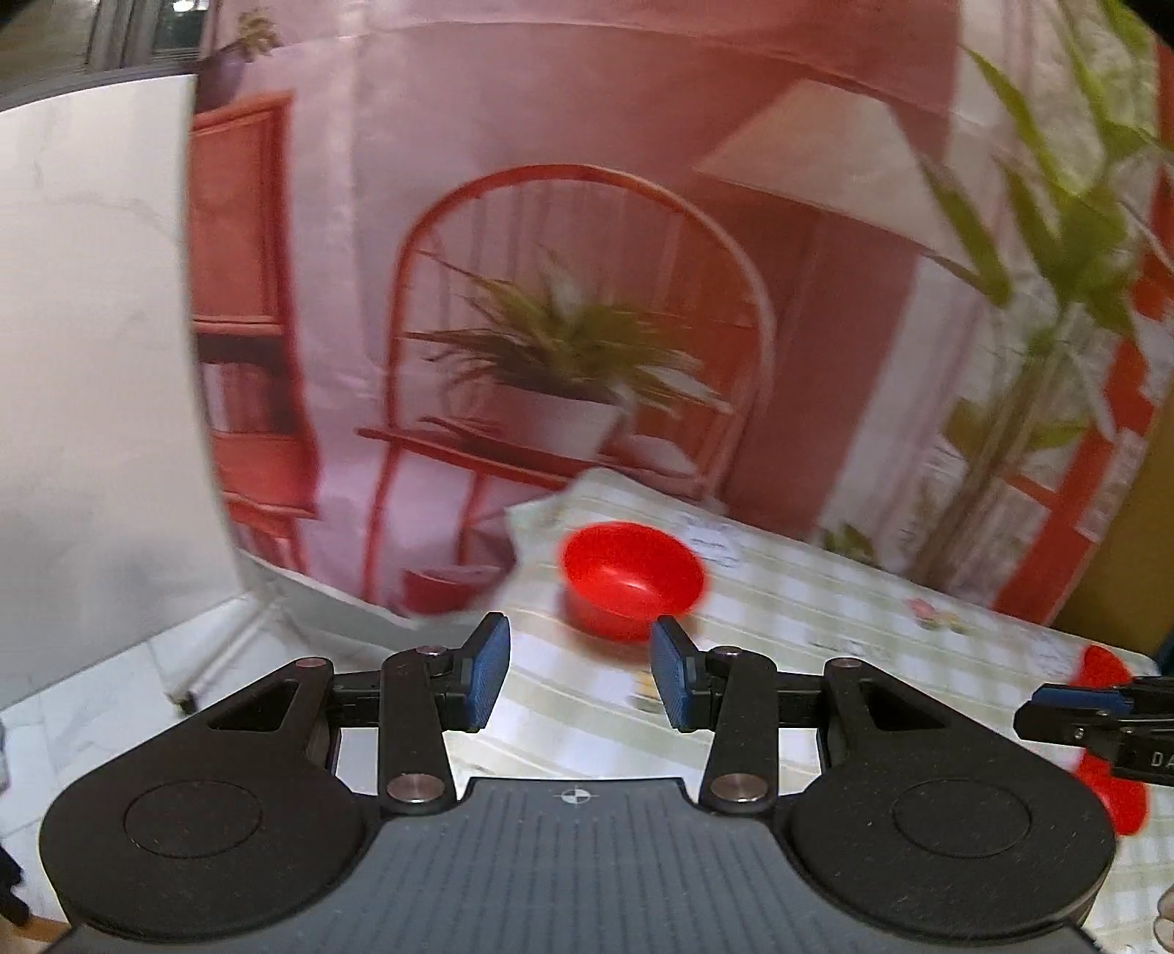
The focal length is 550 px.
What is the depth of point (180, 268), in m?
0.692
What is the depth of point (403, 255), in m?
0.585
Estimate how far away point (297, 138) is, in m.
0.539
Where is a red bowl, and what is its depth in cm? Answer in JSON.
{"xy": [629, 574], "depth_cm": 46.8}
